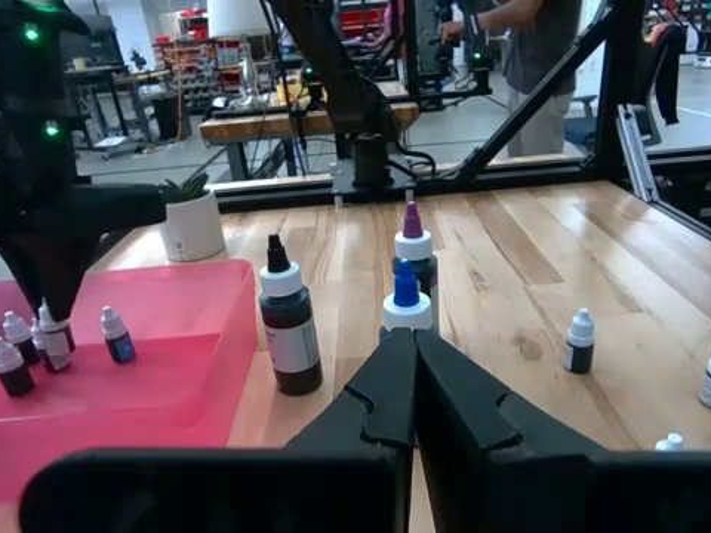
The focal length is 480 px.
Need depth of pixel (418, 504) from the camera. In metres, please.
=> It's roughly 0.25m from the lens.
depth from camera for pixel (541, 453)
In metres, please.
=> It's roughly 0.05m from the lens.
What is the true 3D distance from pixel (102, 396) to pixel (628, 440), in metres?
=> My estimate is 0.37m.
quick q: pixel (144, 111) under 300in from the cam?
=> Yes.
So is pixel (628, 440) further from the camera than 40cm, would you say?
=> No.
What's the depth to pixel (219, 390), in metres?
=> 0.31m.
